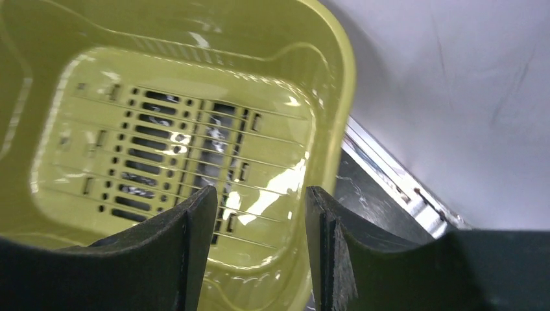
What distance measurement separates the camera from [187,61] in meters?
0.36

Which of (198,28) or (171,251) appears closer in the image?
(171,251)

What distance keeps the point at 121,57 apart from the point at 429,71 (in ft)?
1.21

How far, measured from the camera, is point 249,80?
0.35 meters

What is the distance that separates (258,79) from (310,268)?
10.84 inches

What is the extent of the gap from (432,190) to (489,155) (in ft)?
0.43

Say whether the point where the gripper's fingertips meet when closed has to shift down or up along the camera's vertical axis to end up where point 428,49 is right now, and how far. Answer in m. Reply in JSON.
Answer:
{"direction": "up", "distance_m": 0.093}

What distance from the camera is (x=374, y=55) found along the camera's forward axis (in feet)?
0.77

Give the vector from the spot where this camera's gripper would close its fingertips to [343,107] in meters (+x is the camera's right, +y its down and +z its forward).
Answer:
(0.056, -0.053, 0.048)

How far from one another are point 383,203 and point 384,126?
0.10 m

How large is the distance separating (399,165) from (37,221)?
0.45 meters

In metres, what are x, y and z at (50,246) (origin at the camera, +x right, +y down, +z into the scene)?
(-0.246, 0.097, 0.305)

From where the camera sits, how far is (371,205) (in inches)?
13.84

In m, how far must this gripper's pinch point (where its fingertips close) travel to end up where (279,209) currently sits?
0.19

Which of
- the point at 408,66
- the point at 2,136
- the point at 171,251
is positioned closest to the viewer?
the point at 171,251

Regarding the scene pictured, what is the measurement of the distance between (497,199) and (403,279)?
27.6cm

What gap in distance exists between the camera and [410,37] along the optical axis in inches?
7.77

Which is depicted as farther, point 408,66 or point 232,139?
point 232,139

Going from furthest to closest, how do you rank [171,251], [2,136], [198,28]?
[2,136], [198,28], [171,251]

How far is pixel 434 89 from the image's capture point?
210 millimetres

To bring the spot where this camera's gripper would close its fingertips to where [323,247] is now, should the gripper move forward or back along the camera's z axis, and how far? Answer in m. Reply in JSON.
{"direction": "back", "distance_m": 0.052}

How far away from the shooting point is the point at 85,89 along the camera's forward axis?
37.1 cm

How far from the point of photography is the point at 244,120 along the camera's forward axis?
0.35 metres

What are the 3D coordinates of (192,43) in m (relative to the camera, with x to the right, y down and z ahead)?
(-0.095, -0.133, 0.322)

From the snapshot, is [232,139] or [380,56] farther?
[232,139]

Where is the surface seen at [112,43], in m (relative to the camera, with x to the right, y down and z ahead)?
(-0.212, -0.150, 0.363)

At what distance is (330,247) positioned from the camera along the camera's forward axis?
87 millimetres
